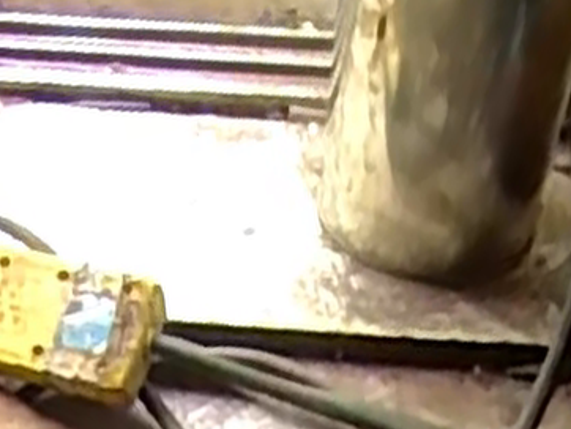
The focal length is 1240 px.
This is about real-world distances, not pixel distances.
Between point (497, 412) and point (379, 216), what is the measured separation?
12.3cm

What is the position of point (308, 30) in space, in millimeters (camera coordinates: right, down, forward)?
(16, -127, 863)

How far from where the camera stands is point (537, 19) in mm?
607

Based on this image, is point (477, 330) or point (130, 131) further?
point (130, 131)

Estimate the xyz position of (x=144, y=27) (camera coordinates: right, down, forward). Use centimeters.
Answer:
(-9.9, -13.1, 86.8)

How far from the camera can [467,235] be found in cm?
69.1

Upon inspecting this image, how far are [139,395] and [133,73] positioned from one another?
11.08 inches

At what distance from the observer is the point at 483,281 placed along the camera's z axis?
0.69 m

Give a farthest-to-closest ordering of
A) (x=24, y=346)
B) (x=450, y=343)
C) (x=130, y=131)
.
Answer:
1. (x=130, y=131)
2. (x=450, y=343)
3. (x=24, y=346)

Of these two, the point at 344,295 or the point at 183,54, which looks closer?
the point at 344,295

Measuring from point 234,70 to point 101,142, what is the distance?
11.0 cm

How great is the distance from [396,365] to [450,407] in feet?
0.11

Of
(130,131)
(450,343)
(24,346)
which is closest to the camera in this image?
(24,346)

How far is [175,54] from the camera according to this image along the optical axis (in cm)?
85.9

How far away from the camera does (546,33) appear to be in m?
0.61

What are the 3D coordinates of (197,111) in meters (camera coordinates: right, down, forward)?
(-0.057, -0.067, 0.802)

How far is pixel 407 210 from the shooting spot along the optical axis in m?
0.69

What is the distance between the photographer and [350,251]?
703 mm

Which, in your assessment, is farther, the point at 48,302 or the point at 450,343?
the point at 450,343

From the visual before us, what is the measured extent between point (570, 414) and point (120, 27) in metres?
0.41

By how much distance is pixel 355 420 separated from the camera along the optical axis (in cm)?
61.1

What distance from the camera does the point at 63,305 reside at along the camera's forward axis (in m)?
0.60

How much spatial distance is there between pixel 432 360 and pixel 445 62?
0.503ft
